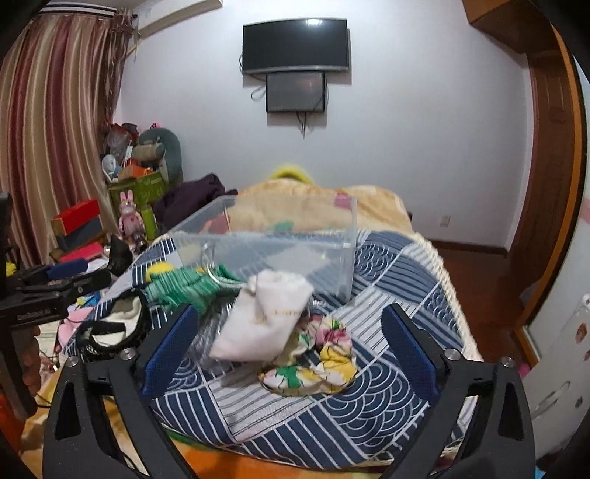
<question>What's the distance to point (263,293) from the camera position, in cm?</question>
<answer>19.7</answer>
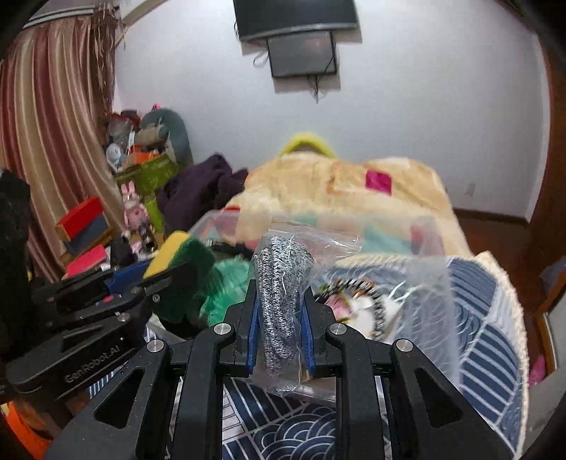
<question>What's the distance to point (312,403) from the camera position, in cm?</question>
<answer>13.3</answer>
